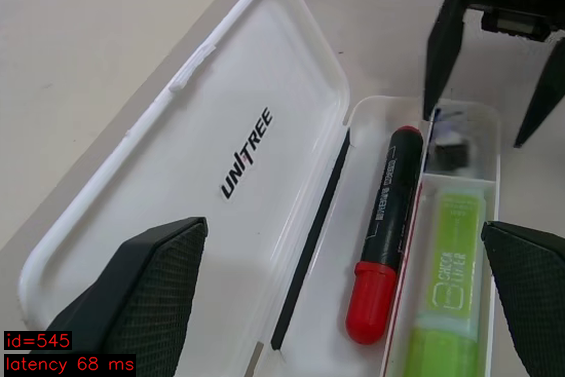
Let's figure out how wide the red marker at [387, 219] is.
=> Approx. 1.8 cm
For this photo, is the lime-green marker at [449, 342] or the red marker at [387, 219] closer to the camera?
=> The lime-green marker
